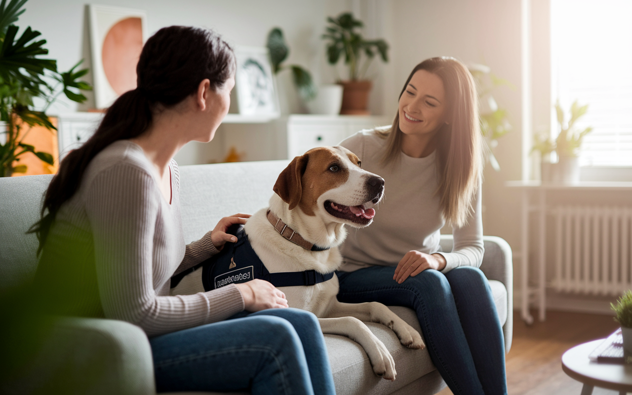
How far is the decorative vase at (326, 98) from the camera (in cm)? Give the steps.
Opposite edges: (304, 102), (341, 102)
True size ≈ 27.7 cm
Size in pixels = 341 − 304 = 37 px
Focal length ≈ 520 px
Distance = focal length × true size ÷ size in pixels = 520 × 27.7 ÷ 37 = 389.3 cm
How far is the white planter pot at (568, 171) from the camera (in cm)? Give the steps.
Opposite edges: (568, 156), (568, 182)
True size ≈ 15.9 cm
Size in pixels = 182 − 156 = 26 px
Distance = focal length × true size ÷ size in pixels = 520 × 15.9 ÷ 26 = 318.0 cm
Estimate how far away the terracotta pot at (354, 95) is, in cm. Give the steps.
Opposite edges: (354, 80), (354, 114)
True size ≈ 27.1 cm
Size in pixels = 114 − 80 = 34 px
Distance = focal length × true size ÷ size in pixels = 520 × 27.1 ÷ 34 = 414.5 cm
